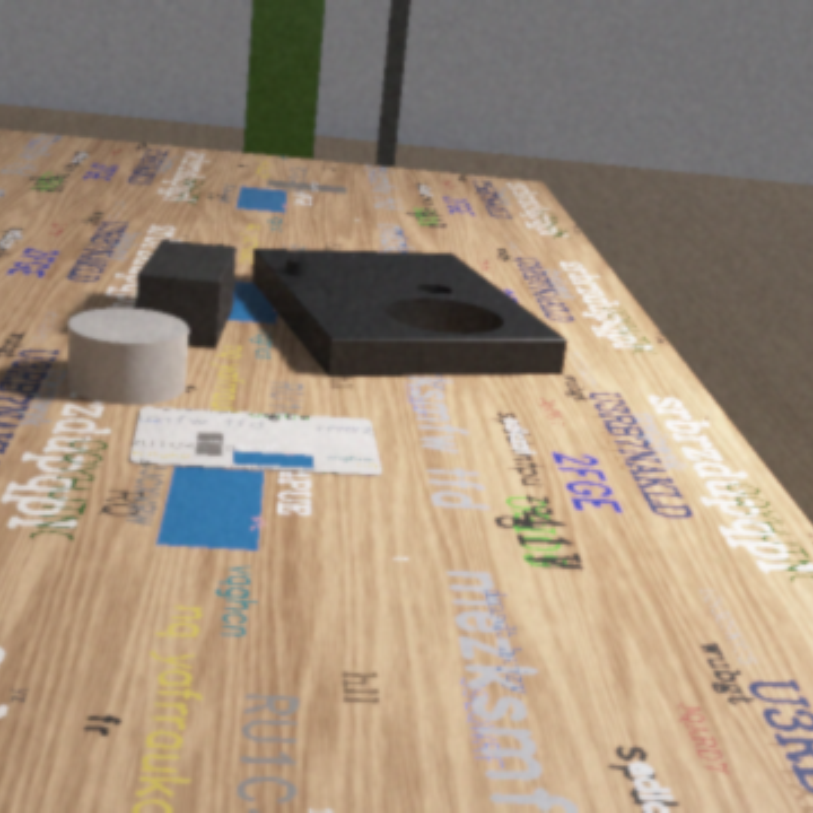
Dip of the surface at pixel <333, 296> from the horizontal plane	0 deg
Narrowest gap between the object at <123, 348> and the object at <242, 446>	0.2 in
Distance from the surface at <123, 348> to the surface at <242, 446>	2.4 in
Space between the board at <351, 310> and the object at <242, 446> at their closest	1.9 in
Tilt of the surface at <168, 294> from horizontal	90 deg
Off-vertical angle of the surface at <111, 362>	0 deg
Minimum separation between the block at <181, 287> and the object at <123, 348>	1.2 in
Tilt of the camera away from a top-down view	70 deg
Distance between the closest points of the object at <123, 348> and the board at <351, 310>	2.4 in
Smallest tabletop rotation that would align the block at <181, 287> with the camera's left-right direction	90 deg
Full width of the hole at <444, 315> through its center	2.1 in
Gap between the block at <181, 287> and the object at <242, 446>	3.0 in
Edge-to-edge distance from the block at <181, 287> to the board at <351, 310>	0.8 in
